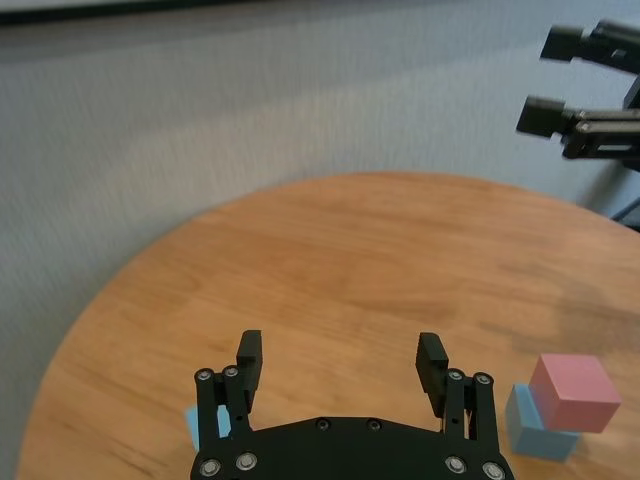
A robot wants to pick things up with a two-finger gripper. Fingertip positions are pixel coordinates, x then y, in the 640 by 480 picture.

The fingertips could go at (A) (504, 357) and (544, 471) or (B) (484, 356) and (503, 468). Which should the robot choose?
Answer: A

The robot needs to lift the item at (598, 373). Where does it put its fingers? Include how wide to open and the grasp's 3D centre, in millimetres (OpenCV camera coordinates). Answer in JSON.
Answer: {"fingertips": [[521, 361], [602, 476]], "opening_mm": 74, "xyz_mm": [142, 99, 230]}

